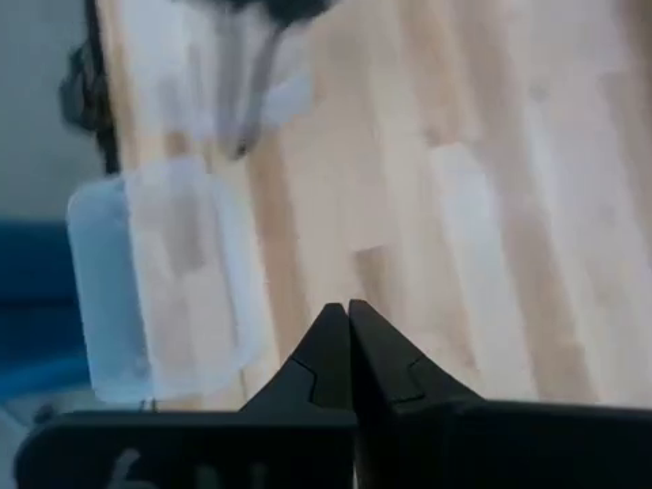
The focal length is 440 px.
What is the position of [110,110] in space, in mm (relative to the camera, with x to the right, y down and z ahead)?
(-241, -150, 479)

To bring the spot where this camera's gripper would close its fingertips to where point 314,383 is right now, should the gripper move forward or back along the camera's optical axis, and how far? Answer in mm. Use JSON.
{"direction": "back", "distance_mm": 44}

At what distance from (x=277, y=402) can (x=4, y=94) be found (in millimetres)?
2080

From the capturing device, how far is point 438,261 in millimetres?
413

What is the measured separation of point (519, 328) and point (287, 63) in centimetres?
34.1

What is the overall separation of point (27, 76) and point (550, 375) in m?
1.955

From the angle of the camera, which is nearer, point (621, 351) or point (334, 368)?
point (334, 368)

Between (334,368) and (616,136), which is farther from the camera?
(616,136)

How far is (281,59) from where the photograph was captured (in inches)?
18.06

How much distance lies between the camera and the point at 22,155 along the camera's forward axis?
1.583 meters

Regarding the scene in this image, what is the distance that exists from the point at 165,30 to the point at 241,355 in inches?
14.69

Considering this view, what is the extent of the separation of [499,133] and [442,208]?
3.30 inches

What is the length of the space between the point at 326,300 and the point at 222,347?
121mm

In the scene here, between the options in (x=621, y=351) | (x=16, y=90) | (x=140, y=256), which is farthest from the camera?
(x=16, y=90)

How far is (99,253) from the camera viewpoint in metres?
0.415

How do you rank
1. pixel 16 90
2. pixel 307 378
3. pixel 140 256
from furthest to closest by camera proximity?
pixel 16 90, pixel 140 256, pixel 307 378

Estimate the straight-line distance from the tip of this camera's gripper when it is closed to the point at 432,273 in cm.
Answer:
31.7

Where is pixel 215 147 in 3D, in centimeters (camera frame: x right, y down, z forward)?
(-11.9, -10.4, 46.7)

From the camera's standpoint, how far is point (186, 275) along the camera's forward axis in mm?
464

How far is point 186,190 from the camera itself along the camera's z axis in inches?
18.55

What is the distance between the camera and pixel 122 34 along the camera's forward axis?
0.504m

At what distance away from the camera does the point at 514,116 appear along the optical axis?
408 millimetres

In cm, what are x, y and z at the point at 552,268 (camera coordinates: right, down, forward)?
(19.5, 2.1, 39.3)

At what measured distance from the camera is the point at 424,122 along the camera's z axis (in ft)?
1.390

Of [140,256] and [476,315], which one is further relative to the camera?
[140,256]

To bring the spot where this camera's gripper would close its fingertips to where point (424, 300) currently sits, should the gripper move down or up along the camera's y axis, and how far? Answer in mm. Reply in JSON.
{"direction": "down", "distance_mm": 33}

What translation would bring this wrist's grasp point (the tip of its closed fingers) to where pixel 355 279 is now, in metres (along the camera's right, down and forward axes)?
(0.023, 0.014, 0.317)
